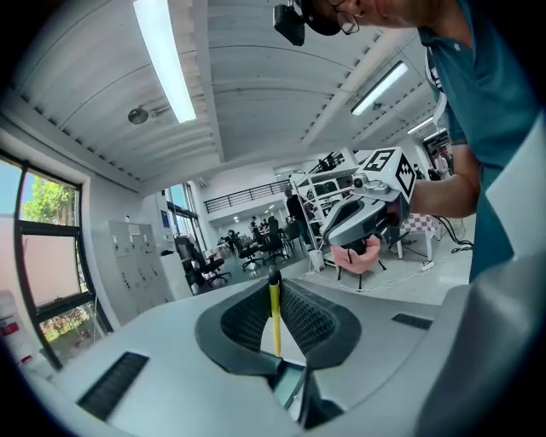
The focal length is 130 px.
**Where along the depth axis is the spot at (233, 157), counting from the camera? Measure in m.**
3.090 m.

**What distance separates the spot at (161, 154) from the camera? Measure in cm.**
209.2 cm.

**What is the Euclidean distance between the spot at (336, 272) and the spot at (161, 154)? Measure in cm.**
485.7 cm.

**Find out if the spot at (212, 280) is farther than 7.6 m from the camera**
Nope.

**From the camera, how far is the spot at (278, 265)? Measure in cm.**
369.9 cm.

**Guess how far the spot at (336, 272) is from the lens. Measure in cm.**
279.9 cm.

